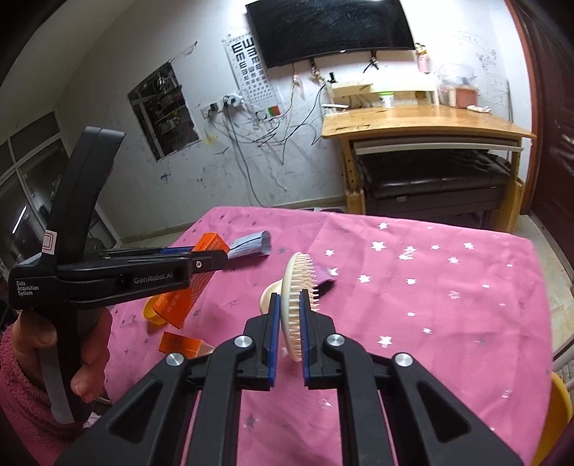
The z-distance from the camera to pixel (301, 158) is 1.50 m.
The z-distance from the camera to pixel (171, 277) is 0.11 m.
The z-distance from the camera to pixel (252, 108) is 1.31 m.
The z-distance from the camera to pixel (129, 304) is 0.29 m.
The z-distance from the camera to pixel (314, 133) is 1.35 m.
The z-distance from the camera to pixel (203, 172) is 1.72 m.
